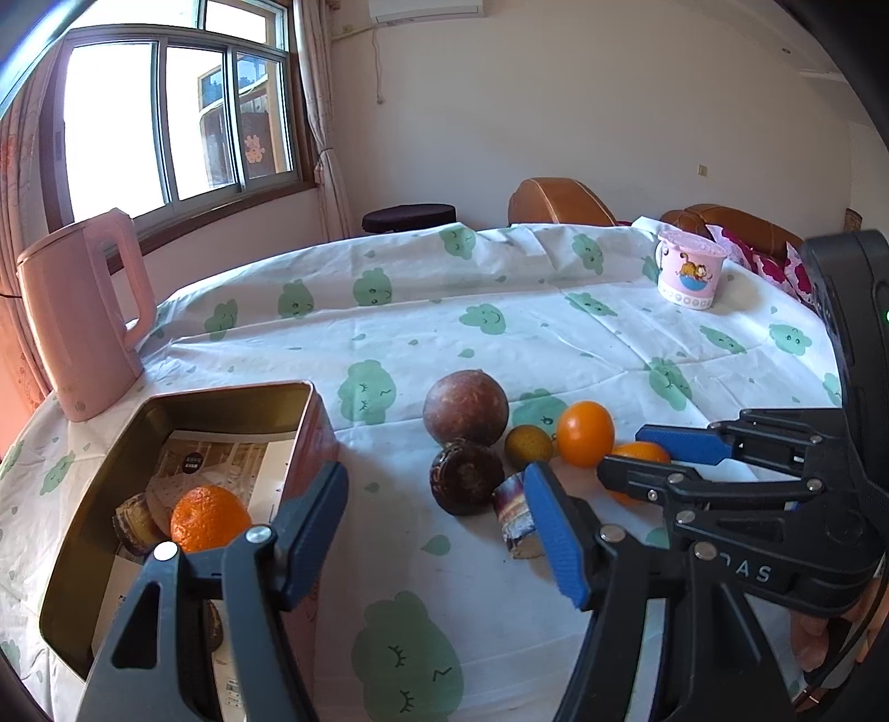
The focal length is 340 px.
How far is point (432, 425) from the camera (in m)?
0.179
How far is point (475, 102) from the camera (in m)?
1.748
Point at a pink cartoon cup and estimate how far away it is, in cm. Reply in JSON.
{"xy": [689, 261], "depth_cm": 31.0}
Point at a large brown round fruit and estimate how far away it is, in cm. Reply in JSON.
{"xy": [467, 404], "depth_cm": 16.9}
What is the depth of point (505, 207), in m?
2.193
